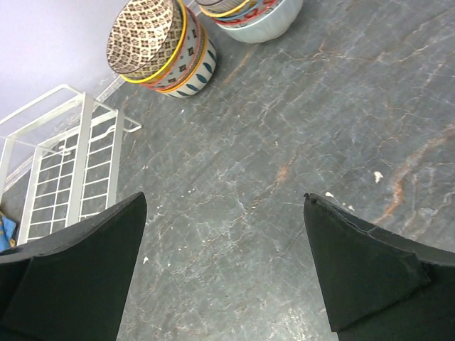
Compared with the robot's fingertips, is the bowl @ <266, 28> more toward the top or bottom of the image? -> top
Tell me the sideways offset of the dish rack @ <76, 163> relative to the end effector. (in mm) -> left: 190
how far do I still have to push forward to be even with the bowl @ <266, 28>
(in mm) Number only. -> 246
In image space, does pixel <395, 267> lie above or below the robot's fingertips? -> below
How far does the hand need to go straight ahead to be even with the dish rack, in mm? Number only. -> 149
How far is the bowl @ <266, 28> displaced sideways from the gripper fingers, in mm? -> right: 47
